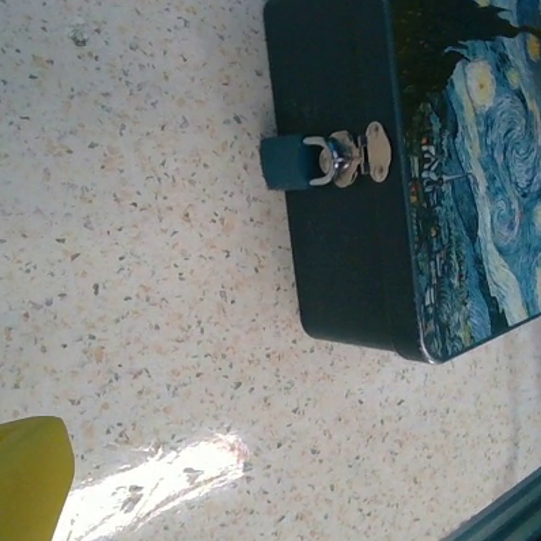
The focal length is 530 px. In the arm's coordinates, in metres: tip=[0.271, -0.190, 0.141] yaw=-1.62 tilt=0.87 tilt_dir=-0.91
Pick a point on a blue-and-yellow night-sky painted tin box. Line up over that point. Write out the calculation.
Blue-and-yellow night-sky painted tin box: pixel (413, 36)
Going straight down, the gripper lands at: (70, 359)
Gap right in the image ~ 0.098 m
Gap up in the image ~ 0.123 m
Image right, in the arm's axes = (cos(yaw), sin(yaw)) = (cos(-1.62), sin(-1.62)) = (-0.049, -0.999)
Image up, in the arm's axes = (-sin(yaw), cos(yaw)) = (0.999, -0.049)
Move = gap right * image right + gap up * image up = 0.098 * (-0.049, -0.999) + 0.123 * (0.999, -0.049) = (0.118, -0.104) m
New position = tip + move = (0.271, -0.190) + (0.118, -0.104) = (0.389, -0.294) m
Length of the move = sqrt(0.118**2 + (-0.104)**2) = 0.157 m
Lined up before the move (within 0.02 m)? 0.157 >= 0.02, so no
